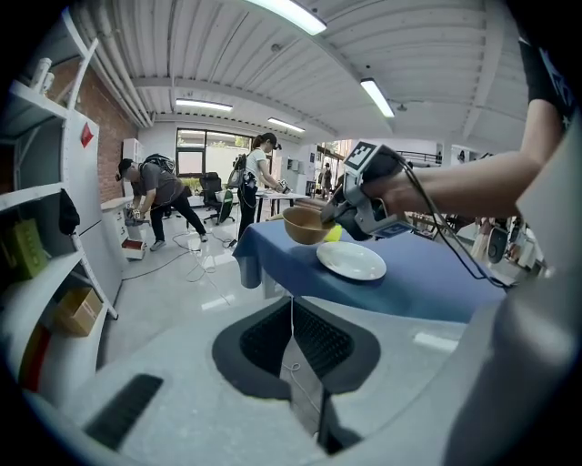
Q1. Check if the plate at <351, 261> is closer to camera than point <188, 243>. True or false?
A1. True.

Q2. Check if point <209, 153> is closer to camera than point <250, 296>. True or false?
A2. False.

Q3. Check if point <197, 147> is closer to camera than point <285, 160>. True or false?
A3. True.

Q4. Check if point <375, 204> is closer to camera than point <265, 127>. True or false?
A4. True.

